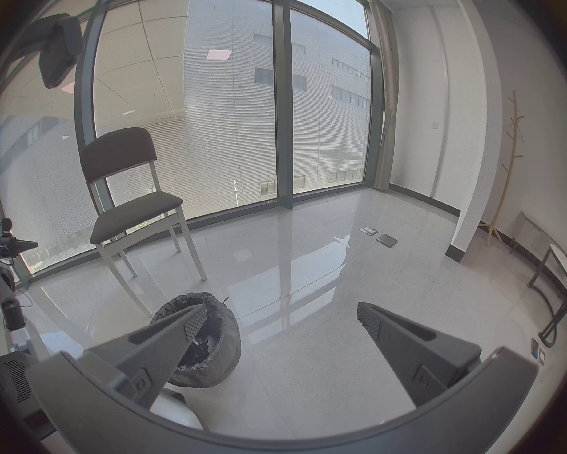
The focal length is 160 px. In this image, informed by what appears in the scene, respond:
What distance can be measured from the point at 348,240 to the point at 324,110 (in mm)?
1351

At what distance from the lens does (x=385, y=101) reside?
5.041 ft

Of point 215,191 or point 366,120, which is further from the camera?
point 366,120

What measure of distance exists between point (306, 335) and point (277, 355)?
13.0 cm

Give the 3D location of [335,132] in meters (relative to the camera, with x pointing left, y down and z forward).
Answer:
(-0.602, -1.068, 1.614)

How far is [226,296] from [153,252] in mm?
718

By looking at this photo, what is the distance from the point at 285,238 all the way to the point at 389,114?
2132 mm

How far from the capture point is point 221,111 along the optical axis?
3.276 feet

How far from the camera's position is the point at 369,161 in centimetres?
206.1

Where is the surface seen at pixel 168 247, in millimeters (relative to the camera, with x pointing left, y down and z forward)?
(823, 149, 982)

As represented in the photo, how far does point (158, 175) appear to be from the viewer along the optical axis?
37.63 inches

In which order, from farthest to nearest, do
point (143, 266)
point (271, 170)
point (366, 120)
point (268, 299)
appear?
point (366, 120), point (271, 170), point (143, 266), point (268, 299)

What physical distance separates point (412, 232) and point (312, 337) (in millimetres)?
1215

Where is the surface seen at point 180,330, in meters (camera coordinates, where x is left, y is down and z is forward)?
(0.053, 0.053, 0.064)

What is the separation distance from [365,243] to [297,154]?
40.53 inches

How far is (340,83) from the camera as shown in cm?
135.2

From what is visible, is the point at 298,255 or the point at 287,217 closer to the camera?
the point at 298,255

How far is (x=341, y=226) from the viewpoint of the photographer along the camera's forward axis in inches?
48.37

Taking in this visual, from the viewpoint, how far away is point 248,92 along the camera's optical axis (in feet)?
3.37

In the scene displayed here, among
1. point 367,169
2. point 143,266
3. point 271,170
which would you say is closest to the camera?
point 143,266

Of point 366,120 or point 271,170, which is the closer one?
point 271,170

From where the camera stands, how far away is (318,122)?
4.730 ft

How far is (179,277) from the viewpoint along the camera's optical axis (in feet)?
2.52
